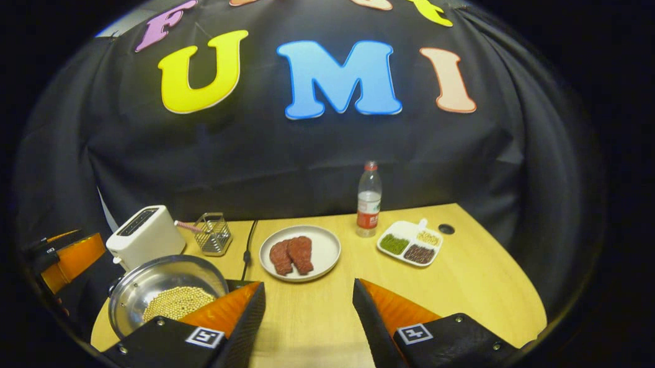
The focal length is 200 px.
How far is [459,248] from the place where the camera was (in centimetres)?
43.0

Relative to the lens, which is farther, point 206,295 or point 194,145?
point 194,145

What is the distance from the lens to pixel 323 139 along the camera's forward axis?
57.8cm

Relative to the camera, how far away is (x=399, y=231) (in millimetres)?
516

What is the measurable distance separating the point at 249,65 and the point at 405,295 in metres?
0.79

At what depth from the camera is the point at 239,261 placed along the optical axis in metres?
0.44

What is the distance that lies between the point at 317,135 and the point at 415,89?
380 millimetres

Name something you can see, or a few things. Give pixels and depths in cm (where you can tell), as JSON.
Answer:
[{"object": "divided dish", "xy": [410, 243], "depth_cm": 46.3}, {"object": "wire basket", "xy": [214, 232]}, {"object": "cooktop", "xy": [236, 282]}, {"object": "wooden table", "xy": [465, 285]}, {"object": "white toaster", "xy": [146, 235], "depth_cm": 27.2}, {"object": "water bottle", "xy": [368, 201]}]

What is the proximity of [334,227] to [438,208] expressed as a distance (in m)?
0.40

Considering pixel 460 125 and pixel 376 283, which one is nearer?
pixel 376 283

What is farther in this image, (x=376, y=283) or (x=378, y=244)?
(x=378, y=244)

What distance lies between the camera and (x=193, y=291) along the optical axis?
0.24 meters

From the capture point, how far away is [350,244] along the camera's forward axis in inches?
19.83

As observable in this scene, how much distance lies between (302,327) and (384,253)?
283 mm

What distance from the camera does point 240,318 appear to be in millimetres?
80

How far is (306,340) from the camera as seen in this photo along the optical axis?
0.24m

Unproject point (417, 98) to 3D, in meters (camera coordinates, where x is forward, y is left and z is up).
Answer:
(0.555, -0.301, 0.325)

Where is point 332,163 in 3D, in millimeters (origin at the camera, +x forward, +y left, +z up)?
(607, -17, 72)
